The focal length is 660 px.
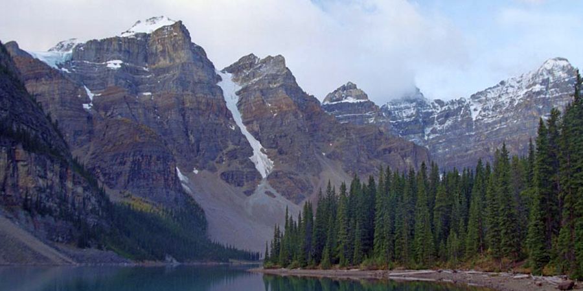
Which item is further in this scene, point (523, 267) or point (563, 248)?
point (523, 267)

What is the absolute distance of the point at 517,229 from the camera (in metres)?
78.9

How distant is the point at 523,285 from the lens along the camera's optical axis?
61.8 m

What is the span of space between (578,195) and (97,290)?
5167 cm

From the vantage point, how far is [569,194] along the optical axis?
59312mm

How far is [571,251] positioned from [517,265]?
1838cm

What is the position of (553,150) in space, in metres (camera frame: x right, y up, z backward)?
(25.78, -0.51, -65.25)

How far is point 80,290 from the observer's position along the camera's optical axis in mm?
73438

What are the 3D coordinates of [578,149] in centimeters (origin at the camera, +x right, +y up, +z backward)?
(2546, -35, -5891)

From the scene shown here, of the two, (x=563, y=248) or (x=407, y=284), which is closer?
(x=563, y=248)

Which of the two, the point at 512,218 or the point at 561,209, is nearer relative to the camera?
the point at 561,209

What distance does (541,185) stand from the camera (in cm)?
6612

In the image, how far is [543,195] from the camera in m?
66.1

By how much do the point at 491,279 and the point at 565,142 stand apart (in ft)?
61.2

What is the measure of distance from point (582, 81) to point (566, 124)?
4219 millimetres

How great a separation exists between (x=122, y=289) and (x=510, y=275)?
145 feet

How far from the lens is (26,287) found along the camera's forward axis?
73188 millimetres

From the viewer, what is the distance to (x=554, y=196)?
65.7m

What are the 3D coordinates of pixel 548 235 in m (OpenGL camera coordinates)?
(25.87, -9.07, -66.81)

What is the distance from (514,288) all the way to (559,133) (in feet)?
55.6

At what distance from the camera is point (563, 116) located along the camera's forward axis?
216 ft
